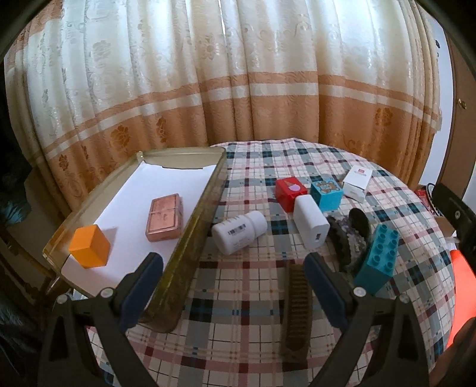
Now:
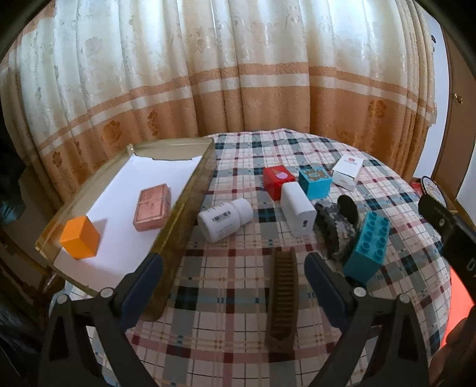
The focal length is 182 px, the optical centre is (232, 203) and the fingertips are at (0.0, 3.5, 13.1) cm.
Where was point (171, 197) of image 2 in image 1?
[183, 208]
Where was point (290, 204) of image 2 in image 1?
[303, 216]
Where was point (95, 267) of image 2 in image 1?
[105, 277]
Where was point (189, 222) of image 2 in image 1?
[202, 234]
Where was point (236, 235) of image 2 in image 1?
[250, 248]
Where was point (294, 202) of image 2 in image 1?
[307, 215]
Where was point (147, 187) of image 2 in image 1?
[159, 196]
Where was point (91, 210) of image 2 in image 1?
[100, 217]
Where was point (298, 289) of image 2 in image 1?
[312, 301]
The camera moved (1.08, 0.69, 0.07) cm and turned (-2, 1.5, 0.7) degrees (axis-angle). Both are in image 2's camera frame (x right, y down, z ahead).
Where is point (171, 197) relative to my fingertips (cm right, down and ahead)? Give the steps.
Same point in image 1: (183, 208)
Lens distortion: small
With the camera's turn undone = (183, 208) rotated by (2, -1.5, -0.7) degrees = (178, 202)
Disparity in x = 178 - 171 = 7 px, too small to triangulate
Estimated depth ≈ 25.1 cm
Right of the camera ≈ -8.8 cm
Down from the camera ≈ -0.9 cm
Offset = (right, down, depth) - fingertips = (-8.8, -0.9, 25.1) - (0.0, 3.5, 13.1) = (-8.8, -4.4, 12.0) cm
If I closed now, would that point be between the fingertips? no
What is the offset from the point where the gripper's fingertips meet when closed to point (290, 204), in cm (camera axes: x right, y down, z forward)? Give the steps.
Same point in image 1: (303, 216)
Lens distortion: small
With the camera's turn undone = (303, 216) rotated by (2, -1.5, -0.7) degrees = (298, 209)
Disparity in x = 298 - 290 = 8 px, too small to triangulate
Estimated depth ≈ 18.7 cm
Right of the camera ≈ 6.1 cm
Down from the camera ≈ 0.0 cm
Offset = (right, down, depth) - fingertips = (6.1, 0.0, 18.7) - (0.0, 3.5, 13.1) = (6.1, -3.5, 5.6) cm
If I closed now, would that point be between the fingertips? no
